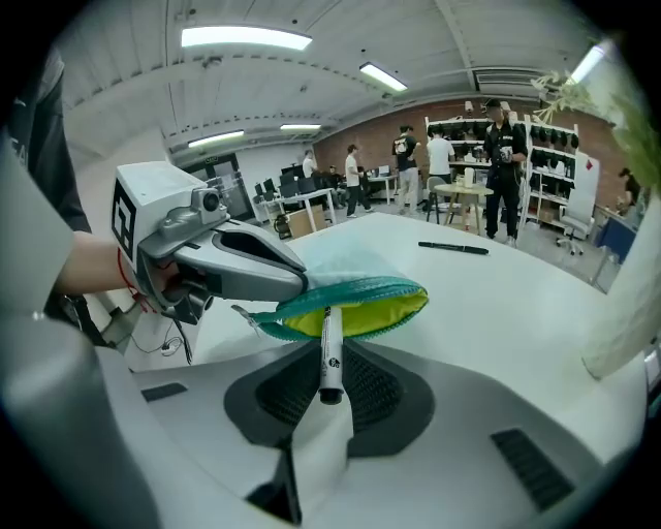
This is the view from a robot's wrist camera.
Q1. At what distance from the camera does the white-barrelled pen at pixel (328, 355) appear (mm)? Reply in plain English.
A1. 99 mm from the camera.

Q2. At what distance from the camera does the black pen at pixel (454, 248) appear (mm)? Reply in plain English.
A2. 265 mm from the camera.

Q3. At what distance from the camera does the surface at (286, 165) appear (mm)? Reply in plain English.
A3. 5142 mm from the camera.

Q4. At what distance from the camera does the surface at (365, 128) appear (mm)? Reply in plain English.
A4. 3742 mm from the camera.

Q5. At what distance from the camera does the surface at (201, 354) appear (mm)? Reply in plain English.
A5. 170 mm from the camera.

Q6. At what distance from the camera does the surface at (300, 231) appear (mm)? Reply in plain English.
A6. 2741 mm from the camera.

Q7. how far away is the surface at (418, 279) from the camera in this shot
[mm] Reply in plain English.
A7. The camera is 226 mm from the surface at (418, 279).

